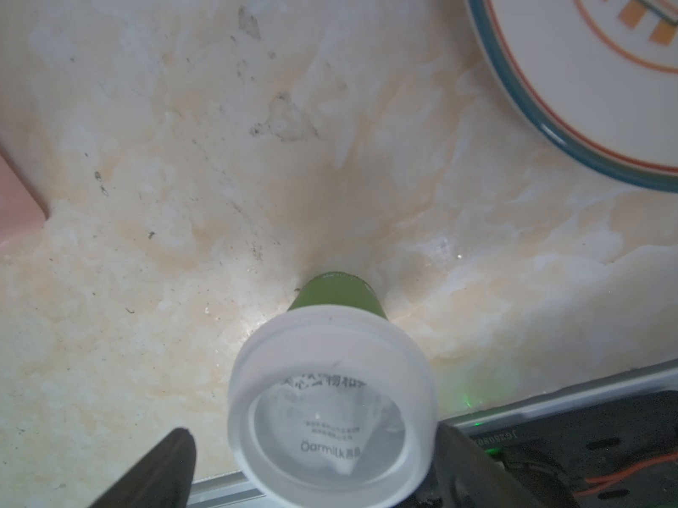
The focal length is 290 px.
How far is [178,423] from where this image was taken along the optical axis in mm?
191

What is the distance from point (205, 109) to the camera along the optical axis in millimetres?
126

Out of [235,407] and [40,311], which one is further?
[40,311]

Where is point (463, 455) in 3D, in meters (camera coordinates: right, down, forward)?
(0.034, 0.051, 0.078)

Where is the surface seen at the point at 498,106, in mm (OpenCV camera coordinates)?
(64, -55, 124)

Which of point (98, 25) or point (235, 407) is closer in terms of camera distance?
point (235, 407)

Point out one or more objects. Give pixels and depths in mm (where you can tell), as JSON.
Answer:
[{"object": "white lid", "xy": [332, 408]}, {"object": "plate", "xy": [619, 110], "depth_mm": 113}]

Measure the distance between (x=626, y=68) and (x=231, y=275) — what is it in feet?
0.589

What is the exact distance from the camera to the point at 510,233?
140 millimetres

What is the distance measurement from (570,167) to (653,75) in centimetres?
3.3

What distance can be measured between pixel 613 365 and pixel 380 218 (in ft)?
0.484

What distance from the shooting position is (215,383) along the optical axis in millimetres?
177

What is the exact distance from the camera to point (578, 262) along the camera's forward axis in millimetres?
144

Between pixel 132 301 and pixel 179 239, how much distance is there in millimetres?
53

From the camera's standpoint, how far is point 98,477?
0.217 m

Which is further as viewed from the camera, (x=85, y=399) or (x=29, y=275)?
(x=85, y=399)

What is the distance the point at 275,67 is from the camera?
12.1 cm

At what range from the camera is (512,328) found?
0.513 ft
